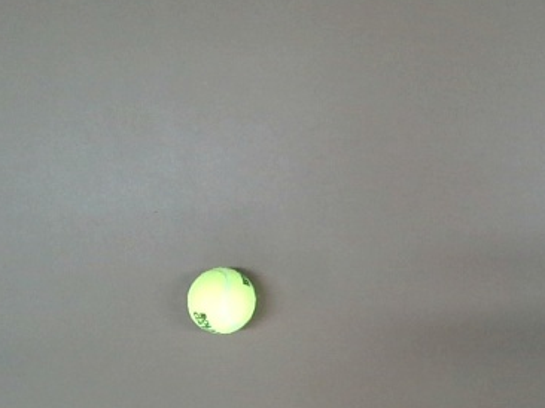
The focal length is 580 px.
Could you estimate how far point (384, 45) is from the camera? Close to 61.3 cm.
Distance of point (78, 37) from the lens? That's 65.3 cm.
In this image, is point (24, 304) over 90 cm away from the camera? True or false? false
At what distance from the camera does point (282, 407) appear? Around 63.0 cm.
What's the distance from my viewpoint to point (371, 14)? Estimated at 61.4 cm.
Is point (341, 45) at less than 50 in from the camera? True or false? true
